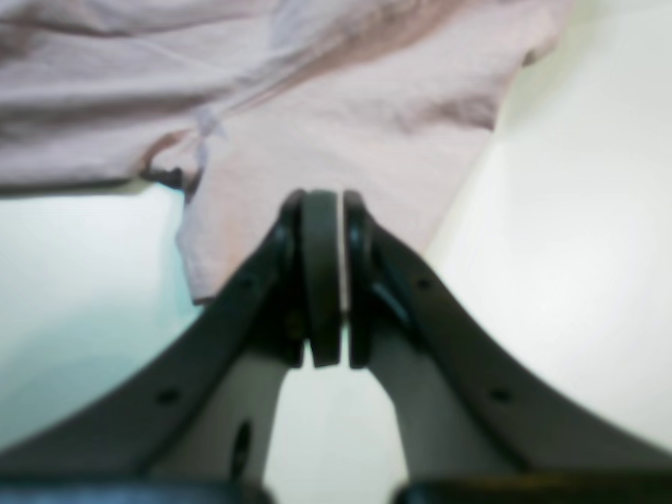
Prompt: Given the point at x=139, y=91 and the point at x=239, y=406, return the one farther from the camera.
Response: The point at x=139, y=91.

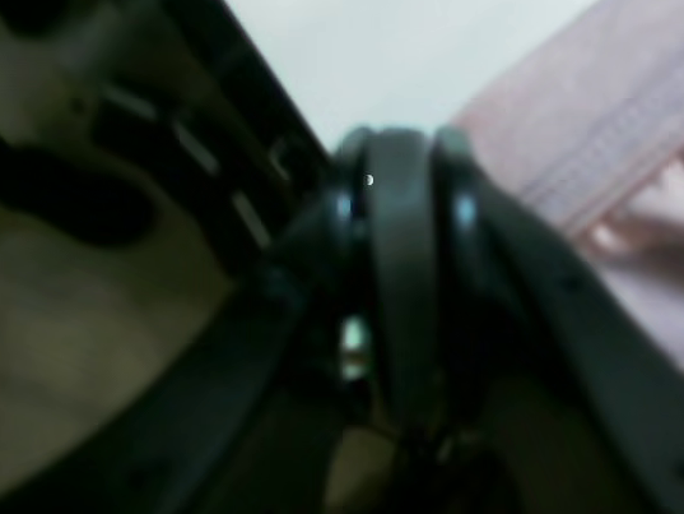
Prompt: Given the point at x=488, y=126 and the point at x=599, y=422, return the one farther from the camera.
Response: The point at x=488, y=126.

